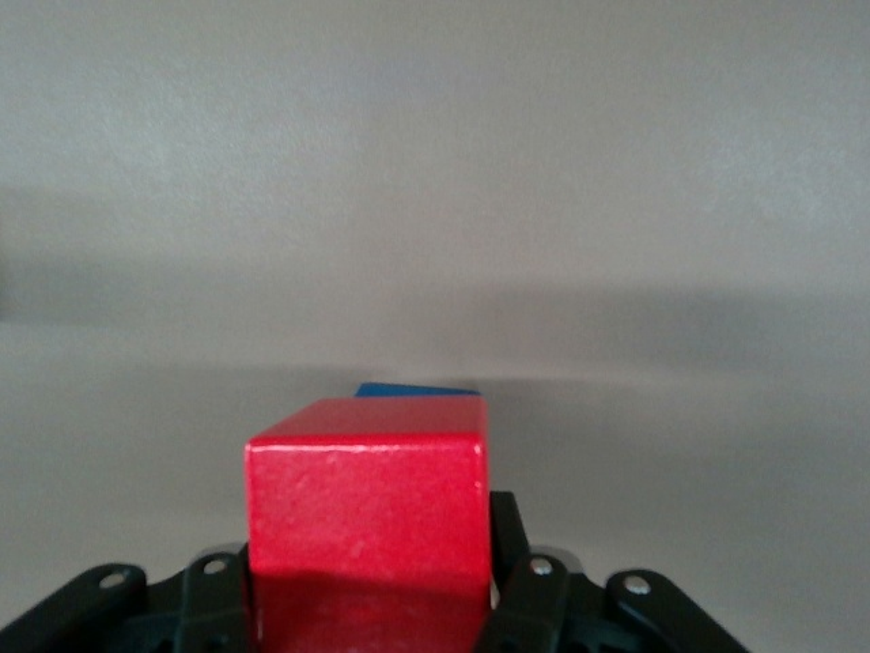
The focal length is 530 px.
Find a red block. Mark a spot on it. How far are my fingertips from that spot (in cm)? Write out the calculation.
Where the fingertips would meet: pixel (403, 520), depth ≈ 16.4 cm
Red block: pixel (370, 493), depth ≈ 10.8 cm
Forward = object depth - fingertip depth = 10.8 - 16.4 = -5.6 cm
Right of the fingertips ≈ -0.3 cm
Down from the fingertips ≈ -2.6 cm
Straight-line distance = √(forward² + right² + down²) = √((-5.6)² + (-0.3)² + (-2.6)²) = 6.2 cm
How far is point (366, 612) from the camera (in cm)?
11.0
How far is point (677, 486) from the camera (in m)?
0.219
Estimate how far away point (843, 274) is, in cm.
20.1
